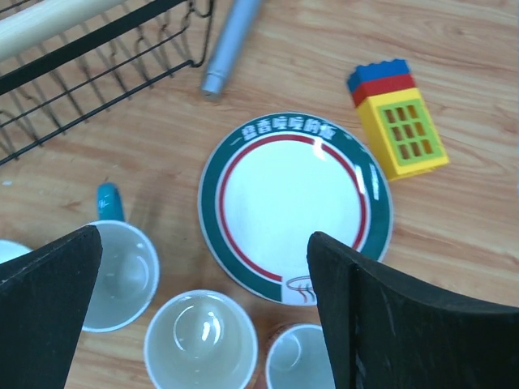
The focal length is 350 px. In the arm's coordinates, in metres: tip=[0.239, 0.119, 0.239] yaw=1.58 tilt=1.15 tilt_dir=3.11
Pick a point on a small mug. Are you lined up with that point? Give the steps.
Small mug: at (127, 279)
Spot straight below the gripper: (194, 267)
Gap right in the image: about -0.060 m
Gap up in the image: about -0.013 m
Image right, in the arm's axes = (cos(yaw), sin(yaw)) = (cos(1.58), sin(1.58)) = (-0.009, 1.000)
Image up, in the arm's axes = (-sin(yaw), cos(yaw)) = (-1.000, -0.009)
Move = gap right * image right + gap up * image up = -0.060 * (-0.009, 1.000) + (-0.013) * (-1.000, -0.009) = (0.014, -0.060) m
Target = tip + move = (0.239, 0.119) + (0.014, -0.060) = (0.253, 0.059) m
Length of the move = sqrt(0.014^2 + (-0.060)^2) = 0.062 m
Lined up (within 0.02 m)? 0.062 >= 0.02, so no
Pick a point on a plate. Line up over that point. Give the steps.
Plate: at (294, 182)
Spot straight below the gripper: (194, 267)
Gap right in the image: about 0.107 m
Gap up in the image: about 0.088 m
Image right, in the arm's axes = (cos(yaw), sin(yaw)) = (cos(1.58), sin(1.58)) = (-0.009, 1.000)
Image up, in the arm's axes = (-sin(yaw), cos(yaw)) = (-1.000, -0.009)
Move = gap right * image right + gap up * image up = 0.107 * (-0.009, 1.000) + 0.088 * (-1.000, -0.009) = (-0.089, 0.106) m
Target = tip + move = (0.239, 0.119) + (-0.089, 0.106) = (0.150, 0.225) m
Length of the move = sqrt((-0.089)^2 + 0.106^2) = 0.138 m
Already lined up (within 0.02 m)? 0.138 >= 0.02, so no
